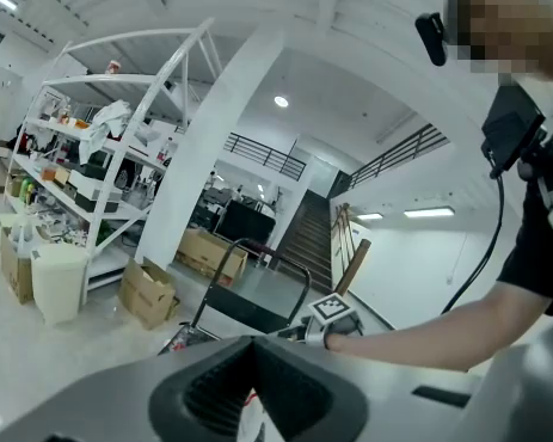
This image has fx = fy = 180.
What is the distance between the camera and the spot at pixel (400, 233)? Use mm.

4104 millimetres

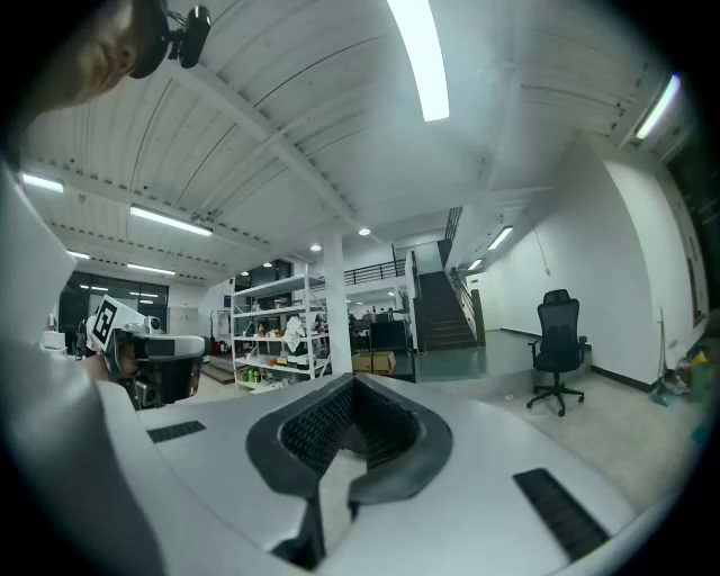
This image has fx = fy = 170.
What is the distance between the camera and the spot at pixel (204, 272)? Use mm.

4198 millimetres

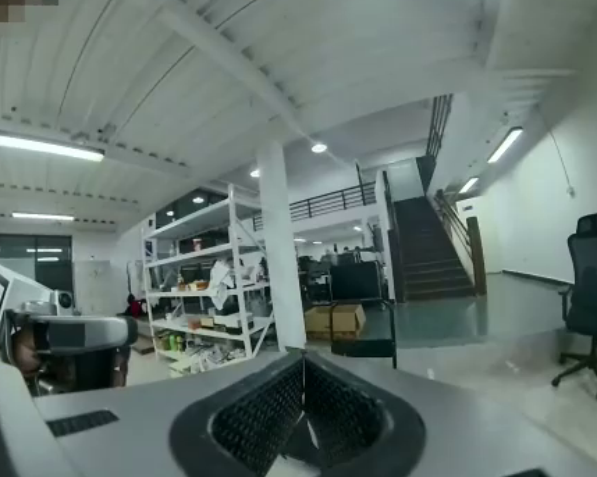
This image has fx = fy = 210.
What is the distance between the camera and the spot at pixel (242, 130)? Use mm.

2448 millimetres

